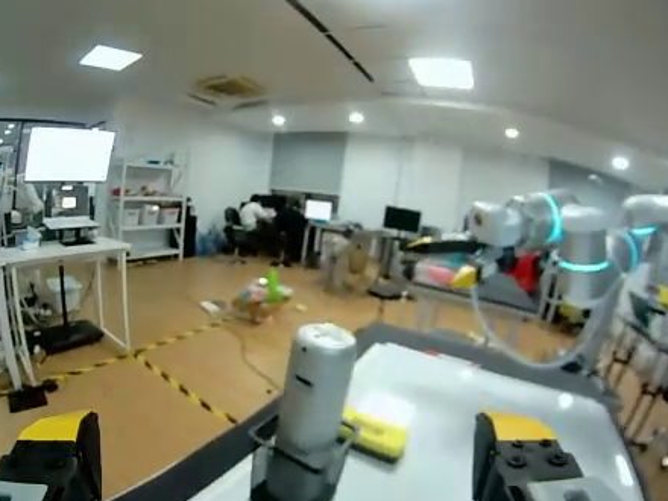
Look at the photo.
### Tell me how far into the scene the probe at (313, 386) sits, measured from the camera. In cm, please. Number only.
21

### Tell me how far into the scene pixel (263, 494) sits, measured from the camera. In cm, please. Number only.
23

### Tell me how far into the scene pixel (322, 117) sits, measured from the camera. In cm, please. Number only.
475

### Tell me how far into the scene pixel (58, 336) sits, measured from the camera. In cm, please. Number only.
157

